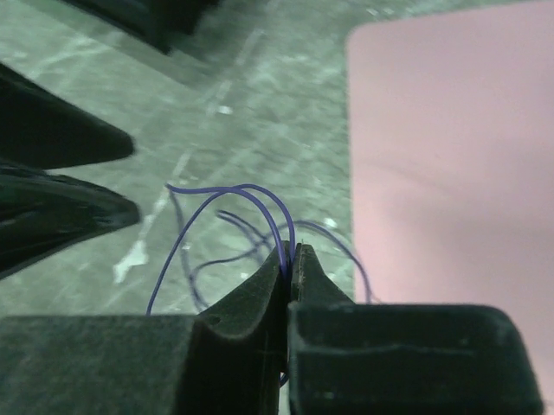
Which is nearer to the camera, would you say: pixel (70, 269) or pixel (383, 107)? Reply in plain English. Pretty sure it's pixel (383, 107).
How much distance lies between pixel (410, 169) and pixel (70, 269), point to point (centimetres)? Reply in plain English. roughly 26.4 cm
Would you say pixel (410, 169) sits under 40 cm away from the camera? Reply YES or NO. YES
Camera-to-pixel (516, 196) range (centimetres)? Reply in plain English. 20.7 cm from the camera.
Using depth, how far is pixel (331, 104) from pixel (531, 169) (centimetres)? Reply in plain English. approx 12.9 cm
